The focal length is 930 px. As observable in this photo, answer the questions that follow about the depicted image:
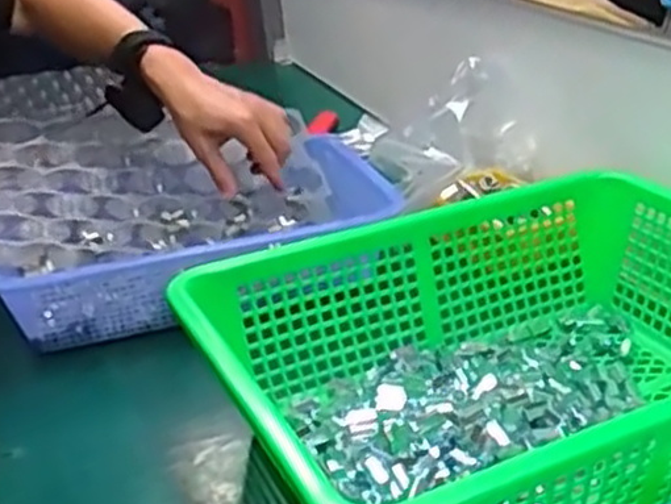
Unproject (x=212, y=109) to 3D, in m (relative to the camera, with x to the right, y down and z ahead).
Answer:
(-0.113, -0.131, 0.870)

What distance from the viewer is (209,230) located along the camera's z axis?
84.5cm

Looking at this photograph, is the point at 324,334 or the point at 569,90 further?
the point at 569,90

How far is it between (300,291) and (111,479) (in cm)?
18.1

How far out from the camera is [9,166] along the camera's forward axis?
87.9 centimetres

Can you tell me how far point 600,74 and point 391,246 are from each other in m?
0.283

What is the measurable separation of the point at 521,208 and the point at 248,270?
0.780 ft

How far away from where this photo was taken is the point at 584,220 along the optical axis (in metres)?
0.770

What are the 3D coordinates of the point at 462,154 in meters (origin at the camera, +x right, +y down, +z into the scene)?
(0.131, -0.101, 0.957)

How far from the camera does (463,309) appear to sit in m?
0.735

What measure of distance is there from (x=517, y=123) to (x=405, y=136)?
0.372 feet

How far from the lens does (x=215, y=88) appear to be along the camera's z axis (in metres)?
0.880

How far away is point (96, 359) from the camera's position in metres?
0.790

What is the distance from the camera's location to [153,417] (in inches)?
27.58

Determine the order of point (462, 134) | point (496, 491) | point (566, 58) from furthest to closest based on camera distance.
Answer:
point (462, 134) → point (566, 58) → point (496, 491)

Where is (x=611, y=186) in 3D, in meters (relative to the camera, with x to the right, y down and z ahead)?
(0.229, -0.055, 0.762)

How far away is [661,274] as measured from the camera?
724 millimetres

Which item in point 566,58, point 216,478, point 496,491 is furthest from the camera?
point 566,58

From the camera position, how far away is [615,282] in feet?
2.521

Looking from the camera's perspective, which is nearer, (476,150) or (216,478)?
(216,478)

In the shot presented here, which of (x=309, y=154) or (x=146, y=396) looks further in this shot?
(x=309, y=154)

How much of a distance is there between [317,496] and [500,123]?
23.40 inches

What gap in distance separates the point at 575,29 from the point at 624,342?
0.291 metres
